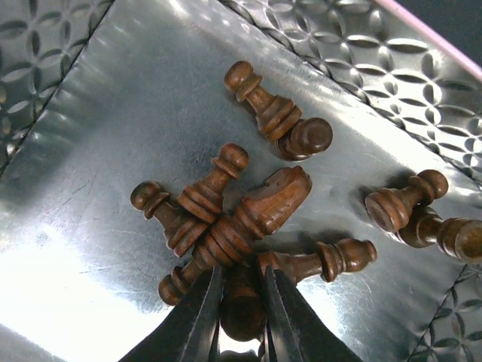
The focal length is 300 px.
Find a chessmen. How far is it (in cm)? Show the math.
Location: (390, 207)
Edge pixels: (372, 217), (447, 185)
Size in pixels = sqrt((447 - 372)^2 + (217 - 185)^2) = 82 px
True size: about 2.8 cm
Distance = focal length * true size / size in pixels = 300 * 2.8 / 82 = 10.2 cm
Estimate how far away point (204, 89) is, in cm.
10.9
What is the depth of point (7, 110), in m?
0.09
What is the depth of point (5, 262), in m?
0.10
